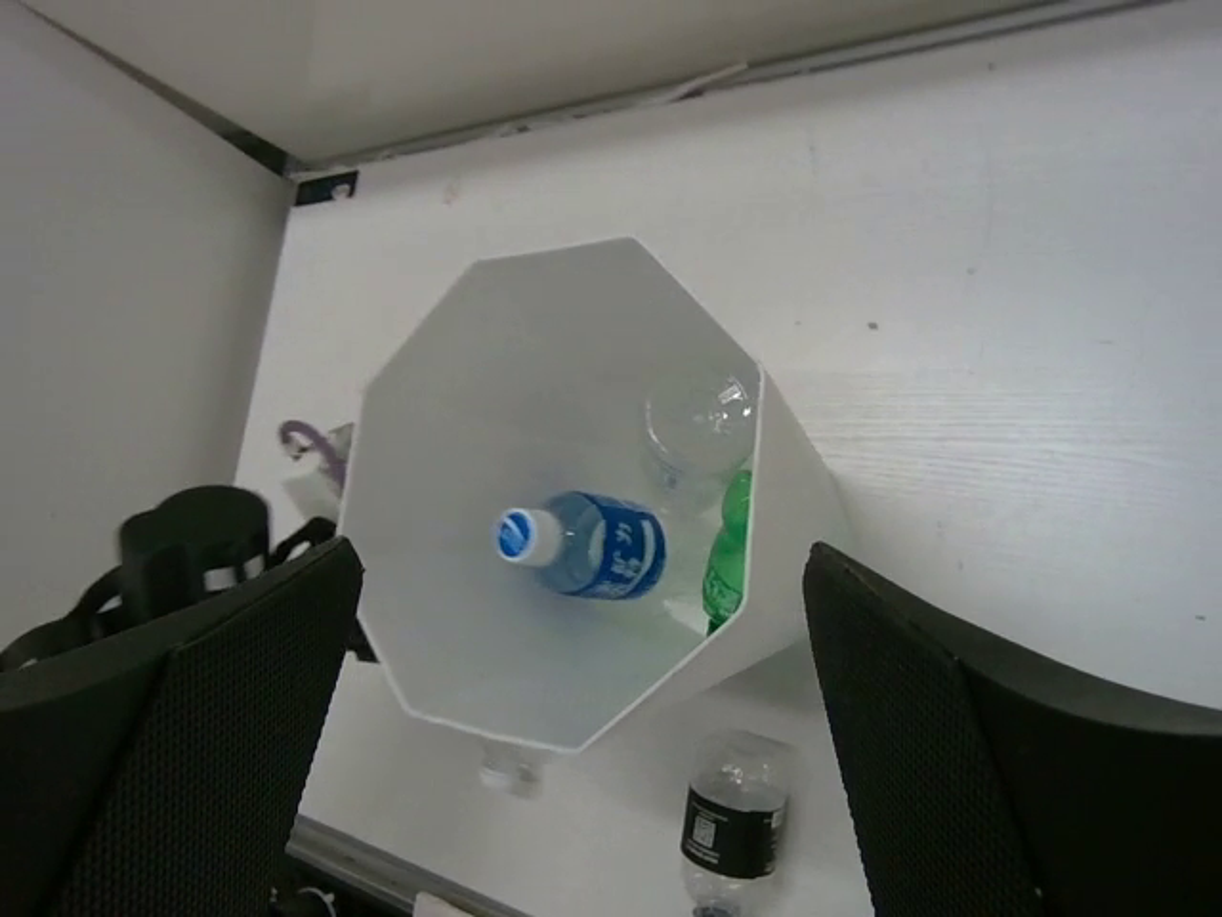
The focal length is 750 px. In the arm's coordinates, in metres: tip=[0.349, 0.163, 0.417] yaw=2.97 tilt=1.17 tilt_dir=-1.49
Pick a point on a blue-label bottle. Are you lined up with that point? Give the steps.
Blue-label bottle: pixel (583, 545)
Going straight down, the gripper lands at: (904, 610)
Offset right in the image ≈ -0.146 m
Offset up in the image ≈ 0.033 m
Image right, in the arm's axes = (cos(yaw), sin(yaw)) = (cos(2.97), sin(2.97)) = (-0.985, 0.171)
Image up, in the arm's axes = (-sin(yaw), cos(yaw)) = (-0.171, -0.985)
Move = offset right × image right + offset up × image up = -0.146 × (-0.985, 0.171) + 0.033 × (-0.171, -0.985) = (0.138, -0.057) m
Goal = tip + move = (0.349, 0.163) + (0.138, -0.057) = (0.487, 0.106) m
Length of the move = √(0.138² + (-0.057)²) = 0.149 m
Lined up (within 0.02 m)? 0.149 ≥ 0.02, so no
